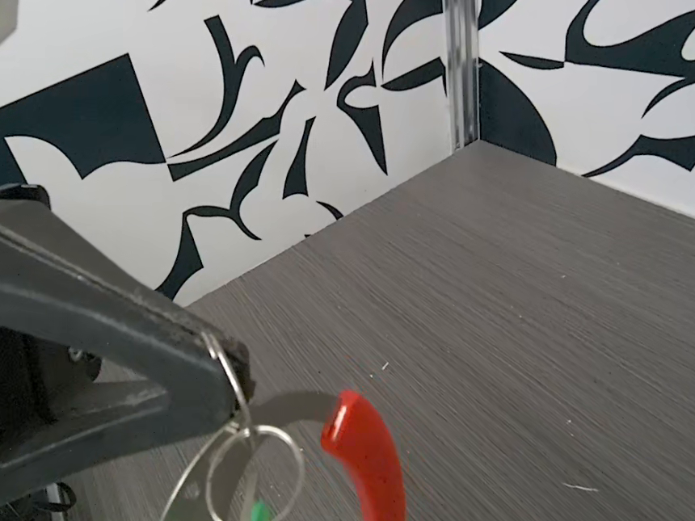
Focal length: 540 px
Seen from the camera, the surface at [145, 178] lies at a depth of 0.66 m.
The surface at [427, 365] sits 0.56 m from the camera.
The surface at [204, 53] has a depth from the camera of 0.64 m.
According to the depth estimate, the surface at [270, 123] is 0.74 m from the camera.
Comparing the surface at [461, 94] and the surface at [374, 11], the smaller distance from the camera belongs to the surface at [374, 11].
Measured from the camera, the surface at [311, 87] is 0.75 m away.
